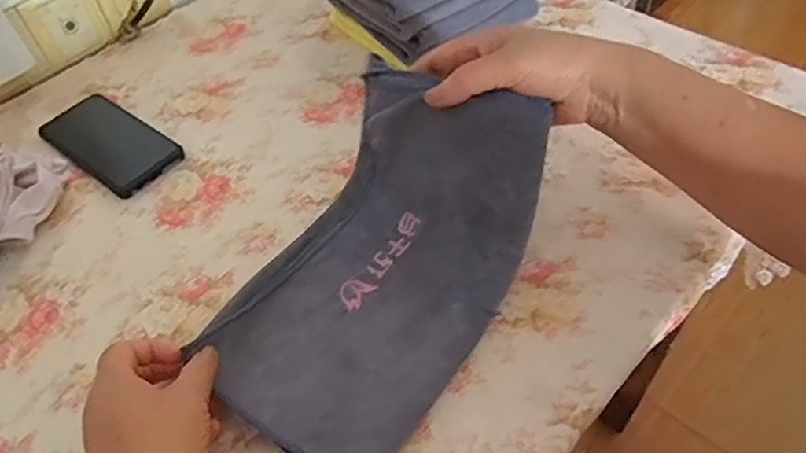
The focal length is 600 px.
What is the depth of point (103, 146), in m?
0.60
